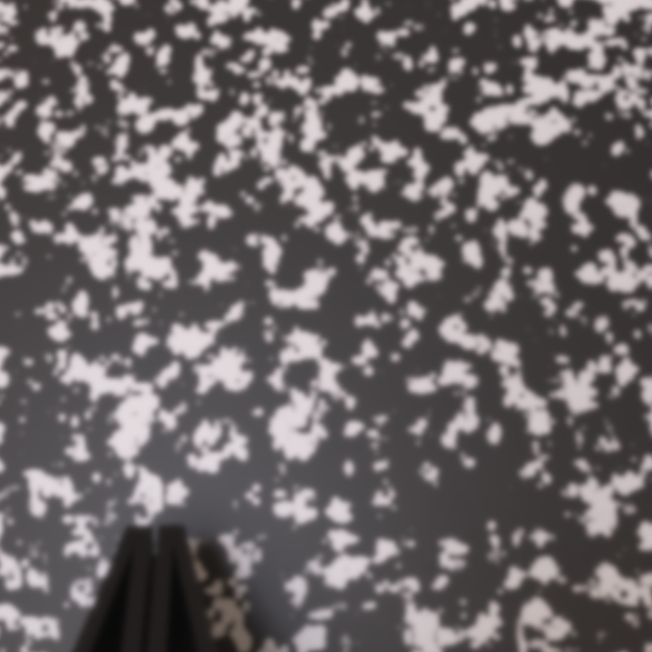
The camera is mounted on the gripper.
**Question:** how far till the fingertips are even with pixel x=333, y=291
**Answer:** 27 mm

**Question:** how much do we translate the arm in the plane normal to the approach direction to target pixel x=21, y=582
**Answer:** 17 mm left, then 6 mm down

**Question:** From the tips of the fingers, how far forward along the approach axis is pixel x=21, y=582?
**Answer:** 6 mm

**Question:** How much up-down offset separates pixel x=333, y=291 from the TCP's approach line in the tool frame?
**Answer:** 21 mm up

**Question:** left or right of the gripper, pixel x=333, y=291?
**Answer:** right

